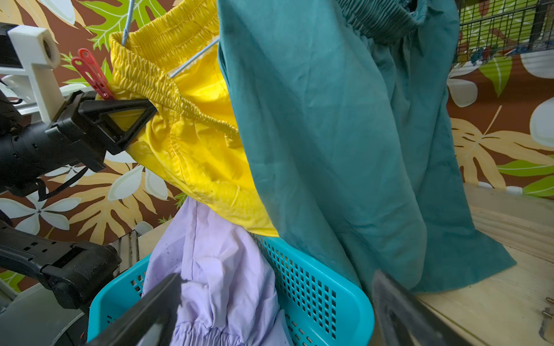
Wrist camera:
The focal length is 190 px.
(1) Where does the red clothespin lie vertically with respect to the gripper's line of approach, according to the wrist camera? Use a full sentence.
Solution: To bring the jaws onto the red clothespin vertically in the wrist view, the gripper should travel 8.3 centimeters up.
(2) remaining gripper advance to the red clothespin? Use a full sentence.
Solution: Along where the gripper points, the separation between its tips and the red clothespin is 18.6 centimeters.
